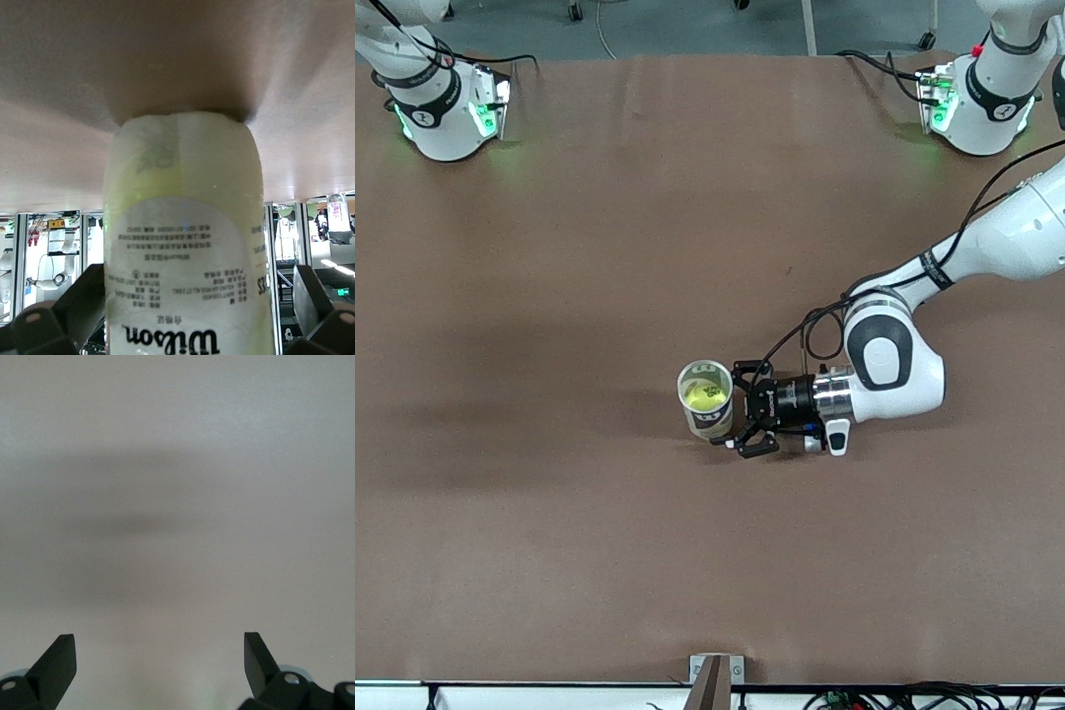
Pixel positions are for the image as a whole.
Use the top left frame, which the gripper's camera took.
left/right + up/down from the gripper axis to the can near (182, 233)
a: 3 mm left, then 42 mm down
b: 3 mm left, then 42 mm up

b

